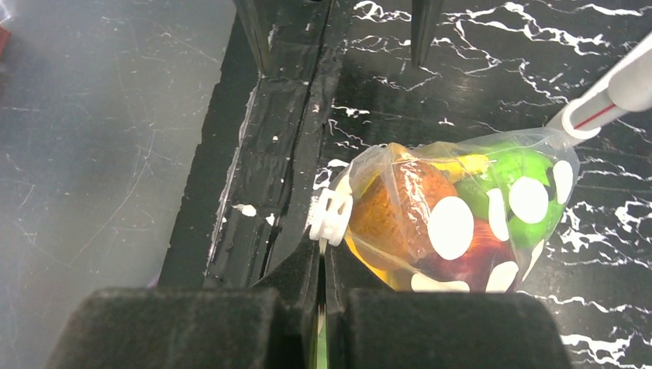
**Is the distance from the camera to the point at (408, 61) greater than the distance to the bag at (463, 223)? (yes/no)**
yes

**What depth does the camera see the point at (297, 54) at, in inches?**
16.6 in

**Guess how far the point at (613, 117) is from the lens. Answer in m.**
0.262 m

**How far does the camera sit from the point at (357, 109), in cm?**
39.3 cm

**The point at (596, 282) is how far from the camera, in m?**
0.323 m

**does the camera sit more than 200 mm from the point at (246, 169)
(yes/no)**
yes

